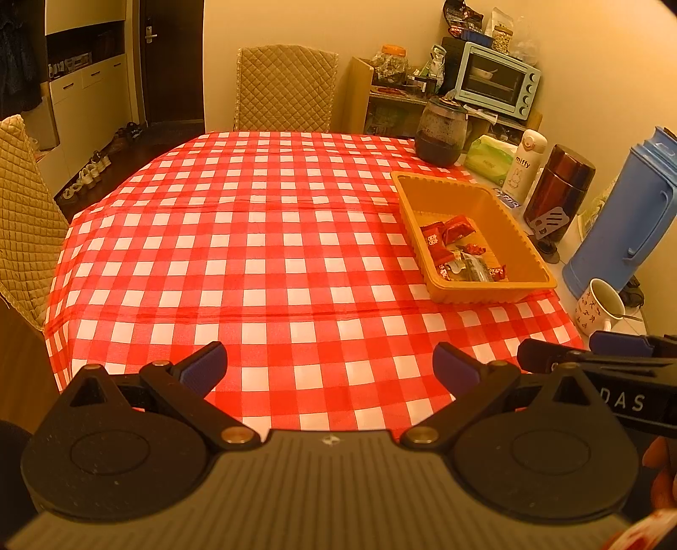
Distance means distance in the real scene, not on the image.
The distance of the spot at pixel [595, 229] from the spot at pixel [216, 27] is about 163 centimetres.
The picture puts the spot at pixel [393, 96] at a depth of 111 centimetres.
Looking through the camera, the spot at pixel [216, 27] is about 111 centimetres away.
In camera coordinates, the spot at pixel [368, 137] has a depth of 82 centimetres.
